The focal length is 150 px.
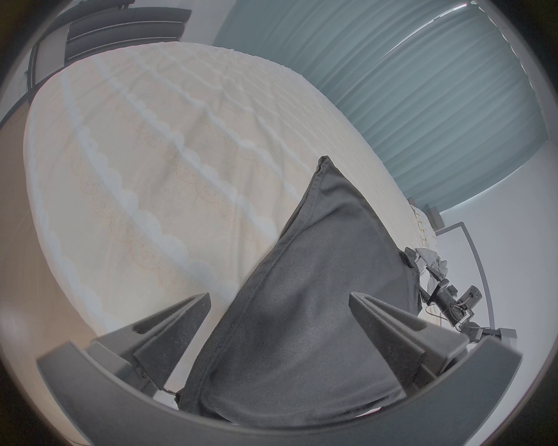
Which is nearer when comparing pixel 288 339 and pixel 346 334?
pixel 288 339

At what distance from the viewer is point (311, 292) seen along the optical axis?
15.1cm

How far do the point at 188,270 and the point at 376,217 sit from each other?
15.78 inches

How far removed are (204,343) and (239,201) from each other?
129 mm

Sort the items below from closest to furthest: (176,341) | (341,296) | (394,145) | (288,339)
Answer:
(176,341) → (288,339) → (341,296) → (394,145)

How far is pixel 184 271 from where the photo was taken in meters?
0.101

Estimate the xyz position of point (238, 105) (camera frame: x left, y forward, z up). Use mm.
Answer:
(67, 216, 202)

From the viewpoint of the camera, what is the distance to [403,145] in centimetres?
106.4

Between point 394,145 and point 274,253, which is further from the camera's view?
point 394,145

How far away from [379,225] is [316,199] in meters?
0.235

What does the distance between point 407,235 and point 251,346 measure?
0.792 meters

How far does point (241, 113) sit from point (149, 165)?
172 millimetres

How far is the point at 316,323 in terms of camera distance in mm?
138

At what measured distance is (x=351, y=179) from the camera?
352 millimetres

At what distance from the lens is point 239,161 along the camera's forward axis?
0.561 ft

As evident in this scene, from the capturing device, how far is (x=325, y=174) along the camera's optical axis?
268mm

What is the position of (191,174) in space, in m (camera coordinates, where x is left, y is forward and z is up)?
(0.084, 0.132, 0.048)

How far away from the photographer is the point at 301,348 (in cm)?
11.8

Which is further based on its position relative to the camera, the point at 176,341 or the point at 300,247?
the point at 300,247

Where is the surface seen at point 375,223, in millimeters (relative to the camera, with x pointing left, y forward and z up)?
(-239, 328, -2)

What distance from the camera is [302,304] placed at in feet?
0.459

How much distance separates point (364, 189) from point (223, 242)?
0.399 metres

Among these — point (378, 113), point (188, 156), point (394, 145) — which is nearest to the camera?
point (188, 156)
